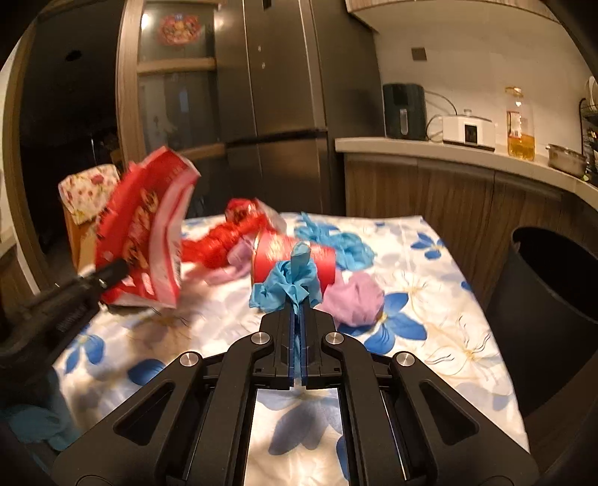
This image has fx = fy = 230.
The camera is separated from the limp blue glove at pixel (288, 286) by 4.8 in.
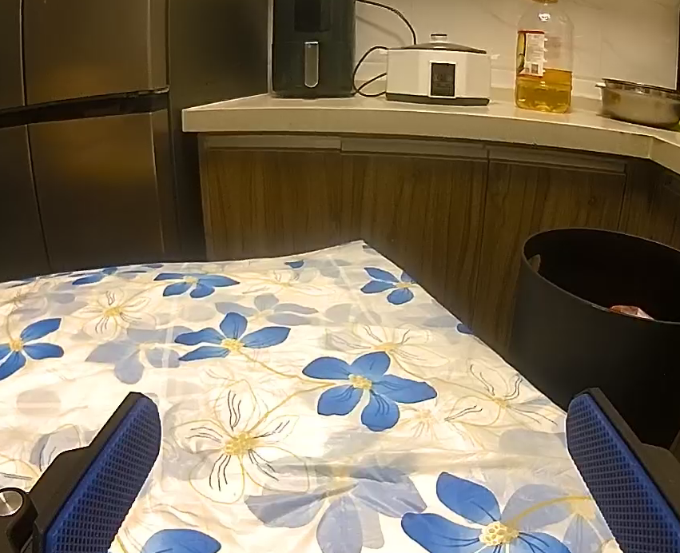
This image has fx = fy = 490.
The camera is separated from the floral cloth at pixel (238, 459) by 11.8 in.
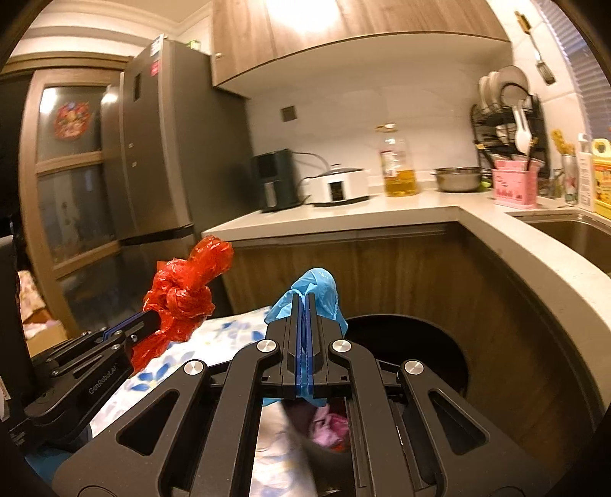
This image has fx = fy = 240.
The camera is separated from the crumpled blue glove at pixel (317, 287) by 5.4 in.
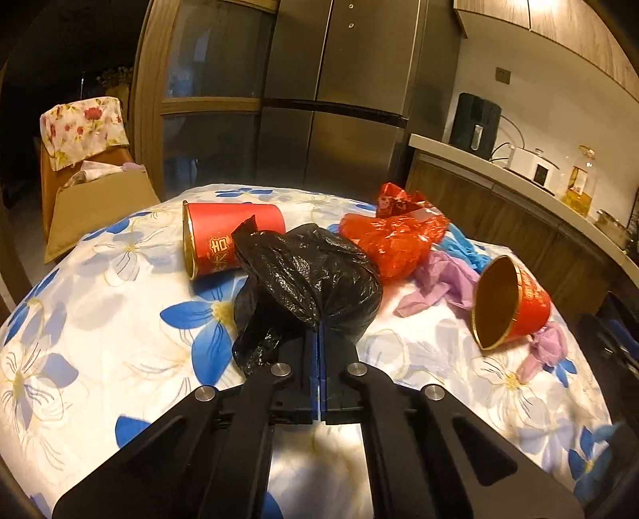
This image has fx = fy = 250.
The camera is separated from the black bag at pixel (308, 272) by 4.6 in.
